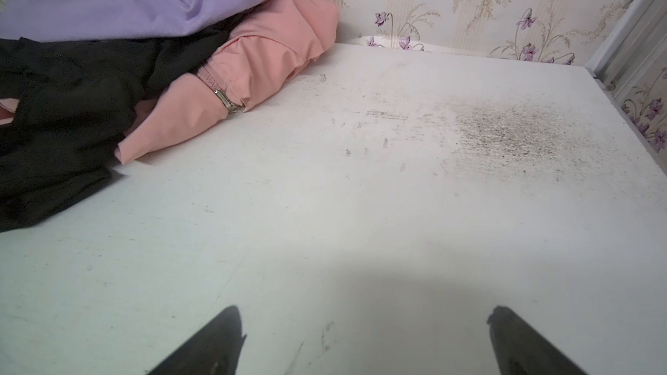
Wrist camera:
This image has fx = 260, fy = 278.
Question: Would moving the black cloth @ (79,84) left or right bring it to the horizontal centre of the image?
Answer: right

Question: Can you tell me which way the gripper should slide sideways to avoid the salmon-pink cloth @ (287,33)?
Answer: right

Question: Which vertical image direction gets the gripper out of the way of the black cloth @ (79,84)?
Answer: down

